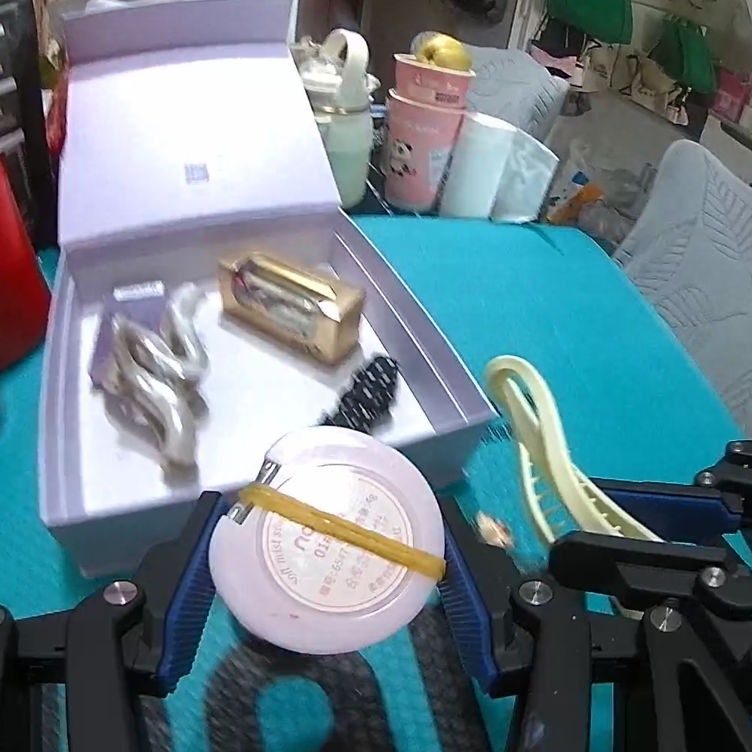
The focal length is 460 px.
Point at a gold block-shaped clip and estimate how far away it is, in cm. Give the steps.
Location: (291, 308)
Edges: (272, 338), (306, 269)
Span in the image = √((306 - 272)² + (338 - 269)²) = 77 px
True span ≈ 5.3 cm
Distance = focal length × true span / span in the image = 460 × 5.3 / 77 = 31.7 cm
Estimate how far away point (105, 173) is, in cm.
30.9
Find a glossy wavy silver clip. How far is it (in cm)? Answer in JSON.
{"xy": [155, 385], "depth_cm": 24.0}
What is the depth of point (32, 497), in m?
0.225
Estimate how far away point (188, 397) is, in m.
0.253
